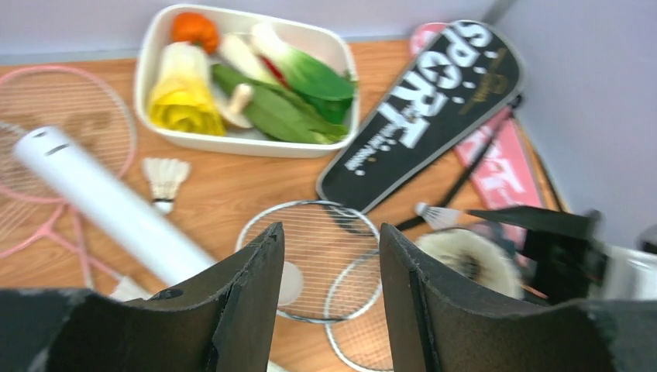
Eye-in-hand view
<question>Quick check: is the white tube @ (108,201) within 210mm of the fingertips on the gripper, as the crow flies? Format: JSON</question>
<answer>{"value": false}</answer>
<question>Keeping the tray @ (233,144) fixed, does the gripper need to slide rightward to come in line with it? Format: JSON</question>
<answer>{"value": false}</answer>
<question>To get the tray @ (233,144) to the white tube @ (108,201), which way does it have to go in the frame: down or up? Format: JSON</question>
<answer>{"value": "down"}</answer>
